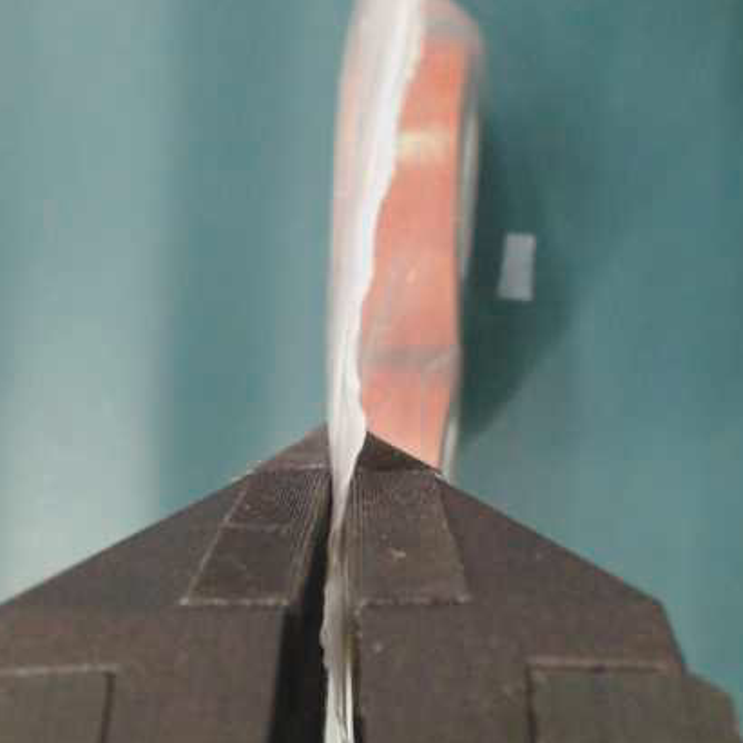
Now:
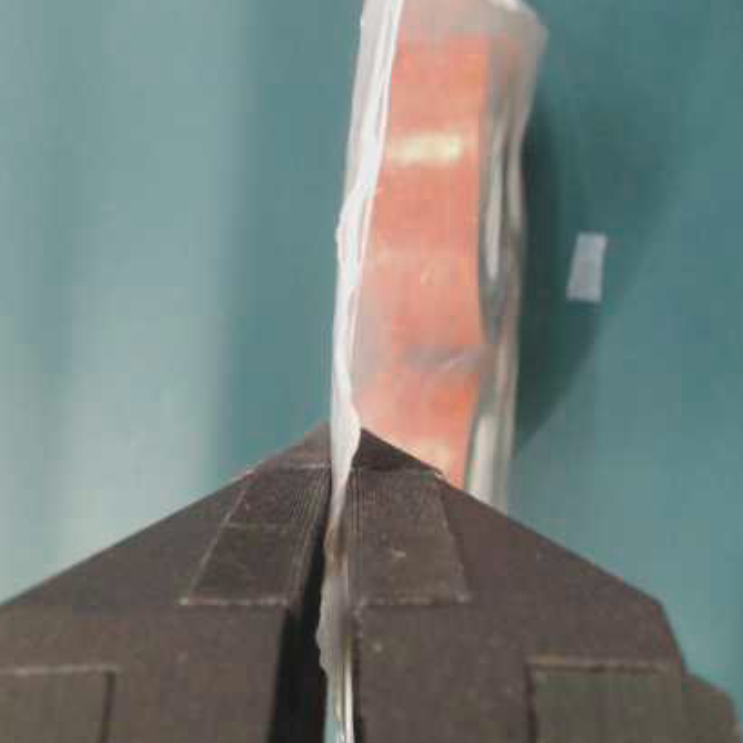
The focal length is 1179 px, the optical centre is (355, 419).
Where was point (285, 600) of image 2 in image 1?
on the gripper
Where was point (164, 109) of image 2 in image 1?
[96, 119]
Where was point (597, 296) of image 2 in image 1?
[526, 295]
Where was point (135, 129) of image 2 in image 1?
[68, 140]
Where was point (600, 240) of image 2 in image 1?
[530, 240]
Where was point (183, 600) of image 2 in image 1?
on the gripper
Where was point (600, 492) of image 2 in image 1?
[541, 492]
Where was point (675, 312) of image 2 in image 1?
[609, 312]
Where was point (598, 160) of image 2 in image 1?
[530, 163]
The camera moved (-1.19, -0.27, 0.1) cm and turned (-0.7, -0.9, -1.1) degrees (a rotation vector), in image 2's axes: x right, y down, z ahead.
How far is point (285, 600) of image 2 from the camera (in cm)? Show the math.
In image 1: it moves with the camera, so can't triangulate
Depth by eye ≈ 9.7 cm
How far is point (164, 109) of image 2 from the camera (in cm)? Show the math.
In image 1: (96, 119)
Lens distortion: small
Corrected for the turn = (96, 119) rotated by (0.7, 0.9, 1.1) degrees = (120, 100)
Parallax in x = 120 − 164 = -44 px
Pixels from centre = 120 − 355 = -235 px
Depth = (focal length × move right − pixels from centre × move ahead) ÷ parallax = (1179 × (-1.19) − (-235) × 0.1) ÷ (-44) = (-1403.01 − (-23.5)) ÷ (-44) = -1379.51 ÷ (-44) = 31.4 cm
